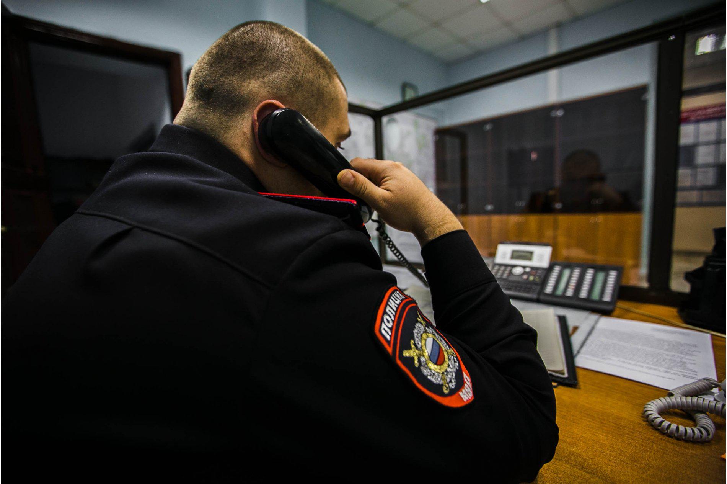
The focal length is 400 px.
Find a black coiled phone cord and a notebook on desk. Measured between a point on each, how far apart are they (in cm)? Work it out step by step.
Black coiled phone cord: at (398, 252), depth ≈ 74.0 cm
Notebook on desk: at (553, 344), depth ≈ 61.9 cm
Offset across the image ≈ 26.8 cm
Depth offset = 74.0 − 61.9 = 12.1 cm
Distance = √(offset across the image² + depth offset²) = √(26.8² + 12.1²) = 29.4 cm
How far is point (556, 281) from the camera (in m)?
0.848
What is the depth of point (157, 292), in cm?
33.5
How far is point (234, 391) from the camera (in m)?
0.327
